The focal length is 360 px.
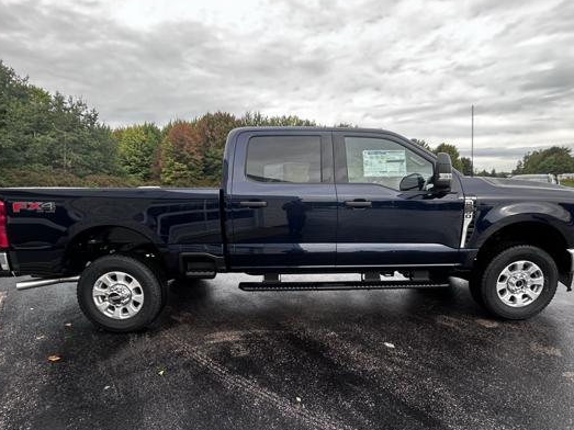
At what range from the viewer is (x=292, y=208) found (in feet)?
12.0

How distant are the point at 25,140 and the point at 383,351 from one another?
3403 centimetres

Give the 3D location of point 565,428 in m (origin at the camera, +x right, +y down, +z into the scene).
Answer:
(1.78, 1.36, 2.13)

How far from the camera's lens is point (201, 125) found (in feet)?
188

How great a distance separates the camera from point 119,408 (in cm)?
245

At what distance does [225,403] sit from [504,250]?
10.8ft

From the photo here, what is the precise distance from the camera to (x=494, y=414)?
229 cm

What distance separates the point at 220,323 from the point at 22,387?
175 centimetres

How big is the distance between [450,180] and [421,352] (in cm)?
167

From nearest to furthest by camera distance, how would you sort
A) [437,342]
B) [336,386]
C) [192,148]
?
1. [336,386]
2. [437,342]
3. [192,148]

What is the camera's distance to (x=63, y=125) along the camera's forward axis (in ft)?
135

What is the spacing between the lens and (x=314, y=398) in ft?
8.18

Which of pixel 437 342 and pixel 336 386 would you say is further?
pixel 437 342

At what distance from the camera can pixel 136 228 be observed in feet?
11.8

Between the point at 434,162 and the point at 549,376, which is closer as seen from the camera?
the point at 549,376

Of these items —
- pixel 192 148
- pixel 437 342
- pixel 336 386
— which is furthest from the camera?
pixel 192 148

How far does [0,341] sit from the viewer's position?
3.56m

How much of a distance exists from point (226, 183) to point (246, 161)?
325 mm

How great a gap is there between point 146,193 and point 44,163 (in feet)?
127

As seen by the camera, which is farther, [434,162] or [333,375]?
[434,162]

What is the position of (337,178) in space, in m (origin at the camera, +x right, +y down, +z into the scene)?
(0.53, -0.38, 3.75)

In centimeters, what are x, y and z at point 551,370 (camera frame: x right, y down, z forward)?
(220, 129, 281)

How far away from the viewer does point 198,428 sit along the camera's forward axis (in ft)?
7.26
